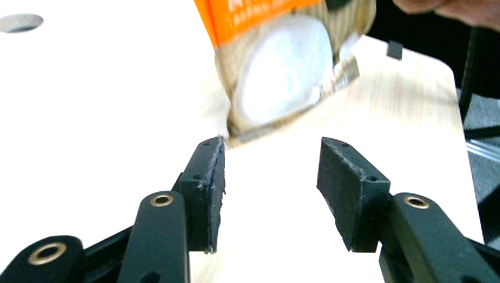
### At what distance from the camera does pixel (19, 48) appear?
approximately 0.269 m

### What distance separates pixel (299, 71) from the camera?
approximately 0.207 m

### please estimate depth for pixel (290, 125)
approximately 0.251 m

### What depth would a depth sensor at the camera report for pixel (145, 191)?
approximately 0.190 m

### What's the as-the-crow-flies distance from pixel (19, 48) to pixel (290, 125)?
approximately 0.296 m

